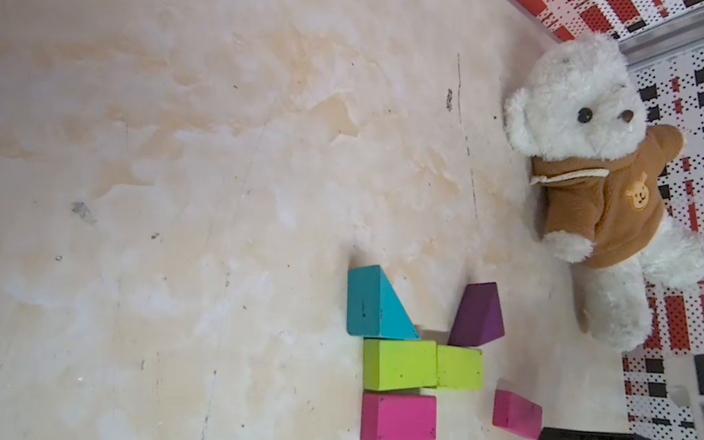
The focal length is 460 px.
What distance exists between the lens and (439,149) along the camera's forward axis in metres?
0.401

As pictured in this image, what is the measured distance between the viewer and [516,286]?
45.7cm

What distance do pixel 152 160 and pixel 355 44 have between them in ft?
0.589

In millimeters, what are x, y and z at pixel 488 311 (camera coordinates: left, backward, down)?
(-106, -362, 67)

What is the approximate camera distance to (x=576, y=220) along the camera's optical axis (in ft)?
1.546

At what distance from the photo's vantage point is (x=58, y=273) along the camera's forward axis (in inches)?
7.56

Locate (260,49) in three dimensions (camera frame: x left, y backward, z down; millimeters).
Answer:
(55, -284, -95)

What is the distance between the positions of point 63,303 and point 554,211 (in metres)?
0.452

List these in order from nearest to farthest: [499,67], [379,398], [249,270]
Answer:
[249,270], [379,398], [499,67]

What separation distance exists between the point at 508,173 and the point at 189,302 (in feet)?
1.167

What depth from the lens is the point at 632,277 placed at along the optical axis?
0.511 metres

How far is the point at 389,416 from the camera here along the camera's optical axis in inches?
11.41

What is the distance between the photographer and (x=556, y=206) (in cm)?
49.4

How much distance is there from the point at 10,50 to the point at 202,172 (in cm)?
9.1

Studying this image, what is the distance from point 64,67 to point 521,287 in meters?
0.414

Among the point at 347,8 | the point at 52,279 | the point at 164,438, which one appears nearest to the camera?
the point at 52,279

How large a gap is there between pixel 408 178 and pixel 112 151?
215 millimetres

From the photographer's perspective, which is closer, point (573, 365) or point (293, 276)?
point (293, 276)

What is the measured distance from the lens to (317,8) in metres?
0.323

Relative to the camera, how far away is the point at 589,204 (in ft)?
1.558

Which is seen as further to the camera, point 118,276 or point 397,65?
point 397,65

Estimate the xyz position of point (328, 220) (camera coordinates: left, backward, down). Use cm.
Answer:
(1.5, -30.1, 0.1)
